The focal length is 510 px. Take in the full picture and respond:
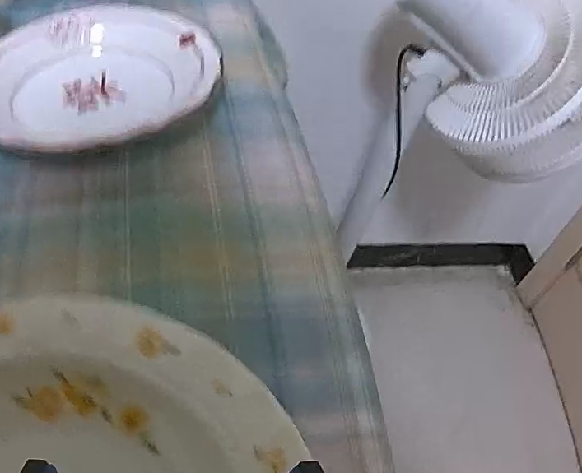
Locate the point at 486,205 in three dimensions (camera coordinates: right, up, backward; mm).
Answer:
(432, 84, -1060)

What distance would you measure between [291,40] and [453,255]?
731 mm

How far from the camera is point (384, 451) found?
8.46 inches

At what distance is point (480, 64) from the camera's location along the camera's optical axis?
1.662ft

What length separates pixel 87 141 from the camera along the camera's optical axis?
262 mm

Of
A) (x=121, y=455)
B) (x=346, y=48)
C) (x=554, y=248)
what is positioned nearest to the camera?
(x=121, y=455)

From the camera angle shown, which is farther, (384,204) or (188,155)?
(384,204)

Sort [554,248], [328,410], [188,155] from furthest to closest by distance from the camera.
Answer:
[554,248] > [188,155] > [328,410]

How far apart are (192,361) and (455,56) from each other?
1.536 ft

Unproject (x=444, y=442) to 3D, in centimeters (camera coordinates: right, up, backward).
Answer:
(33.7, -40.3, -96.5)

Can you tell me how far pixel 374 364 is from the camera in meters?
1.04

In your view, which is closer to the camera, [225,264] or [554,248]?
[225,264]

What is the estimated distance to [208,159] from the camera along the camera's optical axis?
0.991 feet

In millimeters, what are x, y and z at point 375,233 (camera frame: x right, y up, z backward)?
(183, 11, -1087)

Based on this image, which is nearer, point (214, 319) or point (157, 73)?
point (214, 319)

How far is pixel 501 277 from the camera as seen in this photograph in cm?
126.1

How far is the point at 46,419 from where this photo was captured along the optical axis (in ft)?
0.58

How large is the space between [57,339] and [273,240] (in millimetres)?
128

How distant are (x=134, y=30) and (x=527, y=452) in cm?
109.4

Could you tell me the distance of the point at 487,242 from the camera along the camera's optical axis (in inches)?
46.60

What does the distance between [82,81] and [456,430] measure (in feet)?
3.18

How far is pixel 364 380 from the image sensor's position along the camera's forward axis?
0.23 m

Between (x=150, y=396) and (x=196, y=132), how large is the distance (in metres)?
0.19
